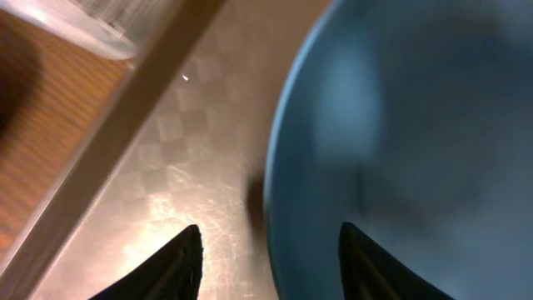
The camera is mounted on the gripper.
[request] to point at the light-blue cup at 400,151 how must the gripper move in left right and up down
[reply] Correction is 6.5cm right and 1.7cm up.
